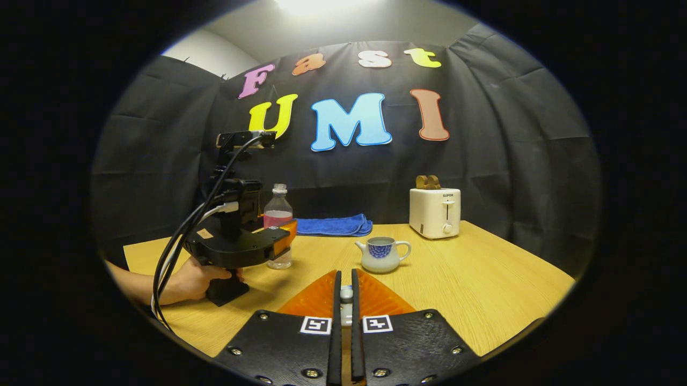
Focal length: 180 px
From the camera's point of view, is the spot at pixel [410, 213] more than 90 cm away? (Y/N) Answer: N
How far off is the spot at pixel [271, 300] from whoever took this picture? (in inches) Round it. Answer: Around 8 in.
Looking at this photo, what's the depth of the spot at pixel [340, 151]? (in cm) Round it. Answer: Roughly 70 cm from the viewpoint.
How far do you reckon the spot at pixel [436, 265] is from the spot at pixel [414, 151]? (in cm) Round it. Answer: My estimate is 54 cm.
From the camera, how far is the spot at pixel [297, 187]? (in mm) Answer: 749 mm, roughly.
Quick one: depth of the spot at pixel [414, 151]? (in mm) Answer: About 659 mm from the camera.
